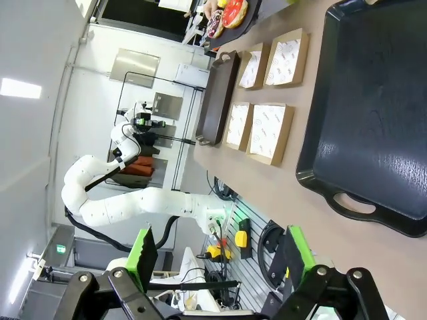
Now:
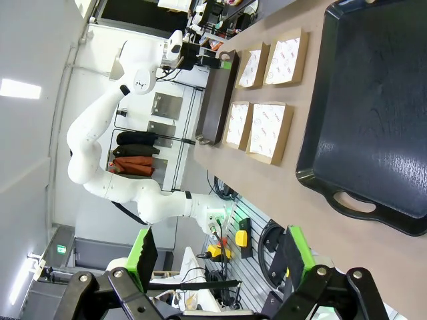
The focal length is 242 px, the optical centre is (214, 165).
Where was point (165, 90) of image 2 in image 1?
[165, 90]
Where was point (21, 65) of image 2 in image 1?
[22, 65]
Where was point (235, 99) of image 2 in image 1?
[236, 99]
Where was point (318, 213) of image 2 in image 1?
[318, 214]
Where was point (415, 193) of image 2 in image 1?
[415, 195]
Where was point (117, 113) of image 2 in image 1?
[117, 112]
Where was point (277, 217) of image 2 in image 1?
[276, 217]
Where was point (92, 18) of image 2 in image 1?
[93, 18]
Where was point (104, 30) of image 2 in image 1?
[105, 30]
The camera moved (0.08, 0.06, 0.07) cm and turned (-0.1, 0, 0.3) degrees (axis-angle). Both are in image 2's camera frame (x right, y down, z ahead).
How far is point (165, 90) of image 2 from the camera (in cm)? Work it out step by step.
Same point in image 1: (165, 90)
Lens distortion: small
Corrected for the turn = (165, 90) rotated by (0.1, 0, -0.3) degrees = (165, 90)
Shift in x = 165 − 165 = 0 px, too small to triangulate
Depth by eye ≈ 397.9 cm
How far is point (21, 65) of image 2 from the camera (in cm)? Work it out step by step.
Same point in image 1: (22, 65)
Lens distortion: too large to triangulate
Depth by eye ≈ 174.8 cm
